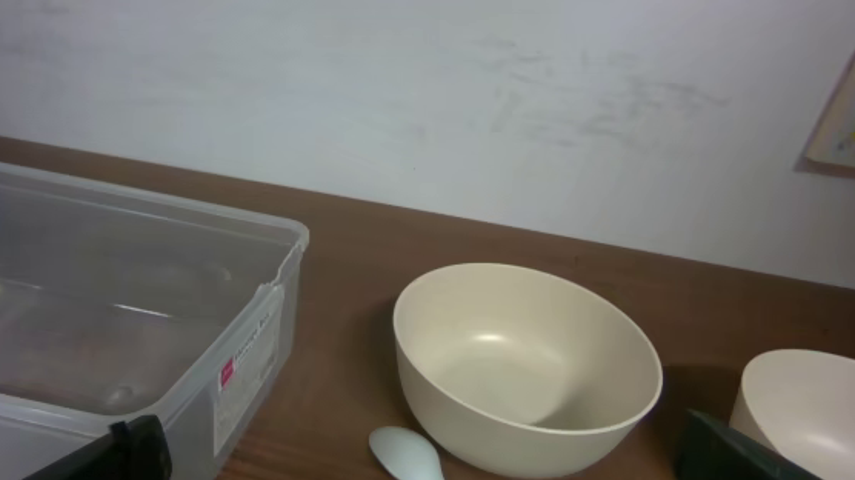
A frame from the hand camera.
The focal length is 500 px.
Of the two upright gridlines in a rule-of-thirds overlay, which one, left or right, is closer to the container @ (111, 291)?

left

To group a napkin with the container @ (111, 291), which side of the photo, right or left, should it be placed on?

left

